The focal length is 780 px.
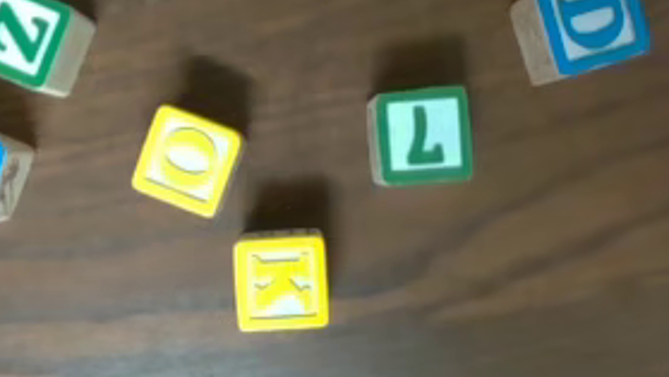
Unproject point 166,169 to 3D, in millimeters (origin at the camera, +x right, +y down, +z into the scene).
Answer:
(-56, -6, 255)

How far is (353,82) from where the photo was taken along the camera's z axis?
0.949 ft

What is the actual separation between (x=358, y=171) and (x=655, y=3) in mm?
122

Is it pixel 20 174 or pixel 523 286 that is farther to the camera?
pixel 523 286

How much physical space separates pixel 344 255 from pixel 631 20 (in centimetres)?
12.4

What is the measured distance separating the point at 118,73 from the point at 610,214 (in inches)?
7.38

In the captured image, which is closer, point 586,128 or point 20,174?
point 20,174

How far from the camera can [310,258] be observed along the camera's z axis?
259 millimetres

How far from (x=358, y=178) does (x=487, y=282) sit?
0.06 meters

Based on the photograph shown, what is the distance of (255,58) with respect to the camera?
0.940ft

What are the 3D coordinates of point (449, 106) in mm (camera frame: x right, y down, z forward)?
(37, -26, 261)

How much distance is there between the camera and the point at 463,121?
0.26 m

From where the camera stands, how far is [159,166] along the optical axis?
255 millimetres

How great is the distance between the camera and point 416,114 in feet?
0.85

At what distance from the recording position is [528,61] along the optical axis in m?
0.29

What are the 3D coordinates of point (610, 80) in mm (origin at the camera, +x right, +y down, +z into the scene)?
(98, -39, 295)

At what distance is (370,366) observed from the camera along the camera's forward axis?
29.2 centimetres

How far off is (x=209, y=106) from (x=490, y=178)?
10.6 cm

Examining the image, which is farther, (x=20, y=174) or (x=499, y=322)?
(x=499, y=322)

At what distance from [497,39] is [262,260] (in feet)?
0.39

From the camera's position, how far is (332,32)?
28.8 centimetres
